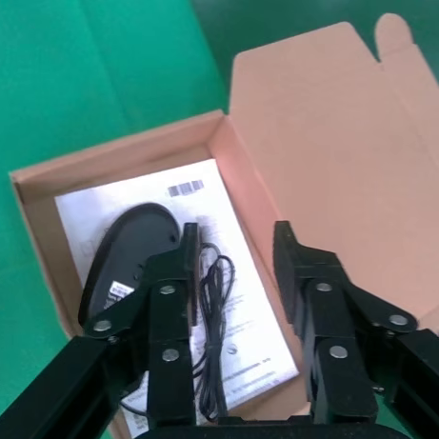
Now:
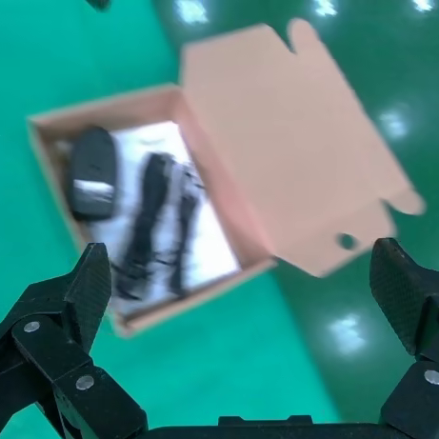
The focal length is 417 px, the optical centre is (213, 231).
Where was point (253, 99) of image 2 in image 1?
[328, 133]
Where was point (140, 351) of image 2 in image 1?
out of view
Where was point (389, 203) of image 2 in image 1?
out of view
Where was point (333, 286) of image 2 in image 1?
hidden
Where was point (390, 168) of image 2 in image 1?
out of view
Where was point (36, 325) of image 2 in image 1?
on the gripper
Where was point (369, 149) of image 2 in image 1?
out of view
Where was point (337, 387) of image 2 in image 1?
out of view
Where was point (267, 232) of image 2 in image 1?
hidden
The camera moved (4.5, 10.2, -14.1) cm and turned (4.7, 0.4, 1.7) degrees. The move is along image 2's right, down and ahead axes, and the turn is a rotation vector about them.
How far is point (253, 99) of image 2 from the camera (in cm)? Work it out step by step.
Match in image 1: (328, 133)
Lens distortion: small
With the camera's turn undone = (328, 133) rotated by (-4.7, -0.4, -1.7) degrees = (321, 165)
Parallax in x = 321 - 253 = 68 px
Pixels from centre = 321 - 213 = 108 px
Depth = (focal length · move right - pixels from centre · move ahead) / parallax = (417 · 4.5 - 108 · (-14.1)) / 68 = (1876.5 - (-1522.8)) / 68 = 3399.3 / 68 = 50.0 cm
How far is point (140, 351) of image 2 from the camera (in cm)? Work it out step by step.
Match in image 1: out of view, so can't triangulate
Estimated depth ≈ 43.2 cm
